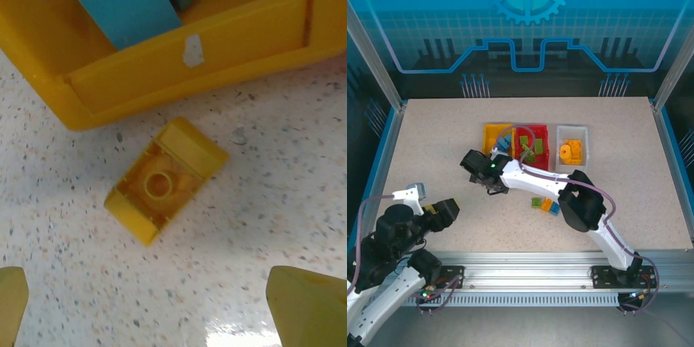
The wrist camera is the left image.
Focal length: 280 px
To line up on the upturned yellow brick at column 164, row 181, the camera view shows the gripper should go up.
For a straight-on approach to the yellow bin at column 148, row 65, shift the end effector 0.1 cm to the right and 6.2 cm up.
The forward offset of the upturned yellow brick at column 164, row 181 from the gripper's fingertips along the gripper's axis is 5.0 cm.
The gripper's remaining advance to be level with the yellow bin at column 148, row 65 is 5.1 cm.
The side-to-side move that centers the gripper on the upturned yellow brick at column 164, row 181 is 0.9 cm to the right.
